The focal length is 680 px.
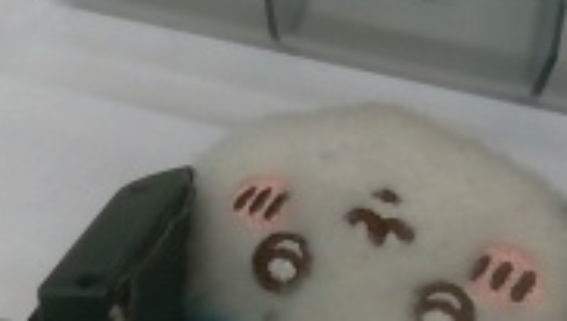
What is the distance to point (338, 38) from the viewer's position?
153 millimetres

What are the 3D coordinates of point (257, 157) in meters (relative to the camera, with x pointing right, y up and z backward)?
(-0.003, 0.000, -0.083)

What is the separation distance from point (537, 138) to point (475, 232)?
88 millimetres

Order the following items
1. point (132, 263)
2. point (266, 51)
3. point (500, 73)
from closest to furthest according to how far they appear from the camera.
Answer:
1. point (132, 263)
2. point (500, 73)
3. point (266, 51)

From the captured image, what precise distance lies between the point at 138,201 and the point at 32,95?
0.097 metres

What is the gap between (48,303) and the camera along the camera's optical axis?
66mm

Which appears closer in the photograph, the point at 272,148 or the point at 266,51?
the point at 272,148

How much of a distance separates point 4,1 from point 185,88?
5.8cm

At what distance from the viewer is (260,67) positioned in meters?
0.167

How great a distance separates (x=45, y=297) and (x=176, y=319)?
18mm

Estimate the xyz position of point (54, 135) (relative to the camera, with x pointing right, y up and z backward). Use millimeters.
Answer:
(-54, 6, -163)

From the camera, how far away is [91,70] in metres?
0.171

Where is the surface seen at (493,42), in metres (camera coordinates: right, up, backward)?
(0.042, 0.024, -0.134)

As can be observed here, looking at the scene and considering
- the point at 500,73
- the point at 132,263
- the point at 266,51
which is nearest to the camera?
the point at 132,263

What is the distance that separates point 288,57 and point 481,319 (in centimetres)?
10.8

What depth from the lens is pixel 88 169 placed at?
0.519ft

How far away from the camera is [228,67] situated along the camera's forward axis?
0.168 meters

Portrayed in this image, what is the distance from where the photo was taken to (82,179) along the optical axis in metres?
0.157

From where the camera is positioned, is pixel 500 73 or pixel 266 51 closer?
pixel 500 73

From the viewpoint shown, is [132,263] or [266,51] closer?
[132,263]

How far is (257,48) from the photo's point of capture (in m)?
0.170

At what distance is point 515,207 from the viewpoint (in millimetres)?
75

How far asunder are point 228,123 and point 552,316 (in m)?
0.102
